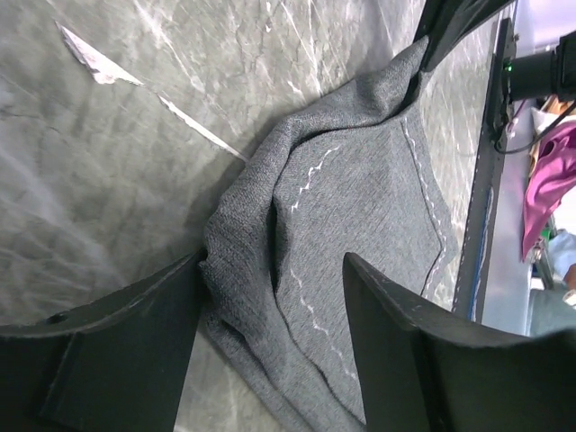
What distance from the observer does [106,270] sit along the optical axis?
0.409 ft

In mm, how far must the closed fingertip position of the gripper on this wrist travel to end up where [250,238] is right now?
13

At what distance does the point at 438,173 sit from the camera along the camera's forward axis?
0.363m

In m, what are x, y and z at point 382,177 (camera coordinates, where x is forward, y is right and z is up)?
(0.263, 0.071, 0.030)

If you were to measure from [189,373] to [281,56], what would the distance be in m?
0.162

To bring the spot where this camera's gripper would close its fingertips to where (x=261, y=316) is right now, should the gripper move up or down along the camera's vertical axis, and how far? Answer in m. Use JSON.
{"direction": "down", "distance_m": 0.026}

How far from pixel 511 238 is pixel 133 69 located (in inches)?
27.61

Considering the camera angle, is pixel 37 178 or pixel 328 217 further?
pixel 328 217

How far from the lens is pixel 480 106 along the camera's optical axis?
0.466 m

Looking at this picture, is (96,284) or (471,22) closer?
(96,284)

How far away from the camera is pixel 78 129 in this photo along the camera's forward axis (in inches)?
4.58

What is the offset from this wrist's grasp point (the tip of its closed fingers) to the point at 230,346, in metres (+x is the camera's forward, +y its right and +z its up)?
(0.008, -0.019, -0.040)

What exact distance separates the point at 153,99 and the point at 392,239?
0.689 ft

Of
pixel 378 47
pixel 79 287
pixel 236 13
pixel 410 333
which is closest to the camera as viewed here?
pixel 410 333

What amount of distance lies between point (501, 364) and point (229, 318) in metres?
0.118

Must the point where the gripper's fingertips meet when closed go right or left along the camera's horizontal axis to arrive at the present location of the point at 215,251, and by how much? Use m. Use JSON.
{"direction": "left", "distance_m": 0.023}

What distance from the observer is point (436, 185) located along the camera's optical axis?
1.090 feet

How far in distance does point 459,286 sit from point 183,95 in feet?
1.311

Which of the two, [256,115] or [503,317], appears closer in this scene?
[256,115]

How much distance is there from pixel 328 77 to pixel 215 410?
19.4 centimetres

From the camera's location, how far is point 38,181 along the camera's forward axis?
10.9 cm

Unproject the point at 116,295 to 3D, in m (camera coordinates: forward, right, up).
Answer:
(0.094, -0.046, -0.021)

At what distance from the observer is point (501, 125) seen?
515 millimetres

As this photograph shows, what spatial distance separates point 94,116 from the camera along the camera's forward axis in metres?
0.120

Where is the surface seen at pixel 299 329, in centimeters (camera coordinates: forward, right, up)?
(19.9, 0.7, -6.3)

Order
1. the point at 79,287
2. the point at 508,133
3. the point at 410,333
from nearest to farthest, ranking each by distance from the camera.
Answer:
the point at 410,333 → the point at 79,287 → the point at 508,133

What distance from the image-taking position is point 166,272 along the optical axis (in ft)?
0.378
